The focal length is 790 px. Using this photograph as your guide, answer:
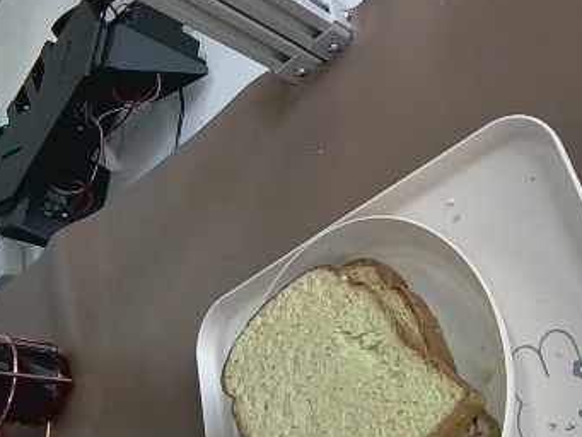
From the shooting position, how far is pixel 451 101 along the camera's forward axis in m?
0.491

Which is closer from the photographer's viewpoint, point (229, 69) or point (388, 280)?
point (388, 280)

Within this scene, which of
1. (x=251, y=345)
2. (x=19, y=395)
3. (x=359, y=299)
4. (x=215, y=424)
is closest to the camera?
(x=359, y=299)

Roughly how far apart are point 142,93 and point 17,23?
0.542m

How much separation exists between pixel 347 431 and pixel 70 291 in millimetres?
414

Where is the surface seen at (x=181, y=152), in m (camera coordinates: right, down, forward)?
(-0.094, -0.057, 0.691)

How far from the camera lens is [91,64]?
31.59 inches

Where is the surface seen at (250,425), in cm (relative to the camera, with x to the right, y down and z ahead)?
(-2.2, 11.6, 45.9)

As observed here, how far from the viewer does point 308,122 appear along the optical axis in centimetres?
58.2

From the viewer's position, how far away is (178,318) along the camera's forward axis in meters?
0.635

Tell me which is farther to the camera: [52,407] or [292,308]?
[52,407]

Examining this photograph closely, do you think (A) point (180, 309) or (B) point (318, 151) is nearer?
(B) point (318, 151)

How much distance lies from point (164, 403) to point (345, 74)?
0.285 meters

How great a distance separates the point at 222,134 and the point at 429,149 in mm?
216

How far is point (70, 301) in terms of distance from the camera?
0.754 m

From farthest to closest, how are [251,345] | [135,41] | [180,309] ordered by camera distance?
[135,41]
[180,309]
[251,345]

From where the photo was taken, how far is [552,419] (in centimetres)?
39.6

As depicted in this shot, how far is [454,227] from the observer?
465 millimetres

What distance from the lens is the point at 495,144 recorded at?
1.496 feet

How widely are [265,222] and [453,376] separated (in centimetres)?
22.4

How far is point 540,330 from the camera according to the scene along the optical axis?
0.411m

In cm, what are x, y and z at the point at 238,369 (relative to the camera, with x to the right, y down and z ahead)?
(-3.1, 8.9, 48.3)

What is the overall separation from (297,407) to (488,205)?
0.513 feet
